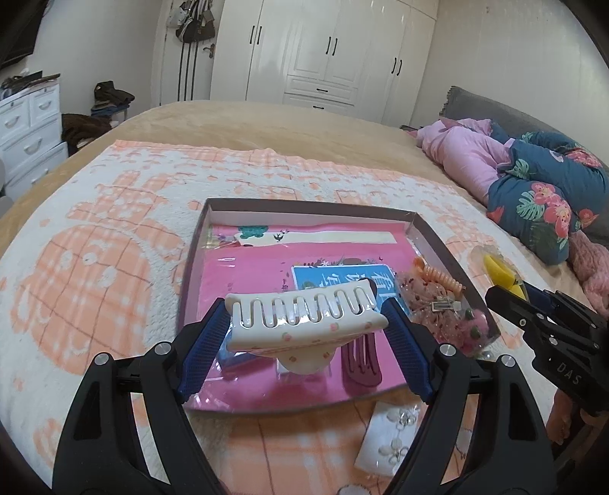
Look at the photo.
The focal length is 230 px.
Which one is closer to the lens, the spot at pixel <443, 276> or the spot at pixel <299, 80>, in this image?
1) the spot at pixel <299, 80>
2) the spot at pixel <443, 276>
2
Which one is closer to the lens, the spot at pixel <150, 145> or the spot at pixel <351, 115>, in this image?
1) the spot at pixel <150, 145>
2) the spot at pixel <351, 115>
1
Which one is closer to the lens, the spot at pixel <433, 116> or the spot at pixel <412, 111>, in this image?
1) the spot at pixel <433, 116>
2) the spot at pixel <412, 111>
1
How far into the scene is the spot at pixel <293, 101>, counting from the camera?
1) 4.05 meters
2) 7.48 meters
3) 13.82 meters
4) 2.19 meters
4
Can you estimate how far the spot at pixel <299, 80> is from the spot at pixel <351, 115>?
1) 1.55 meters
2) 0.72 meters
2
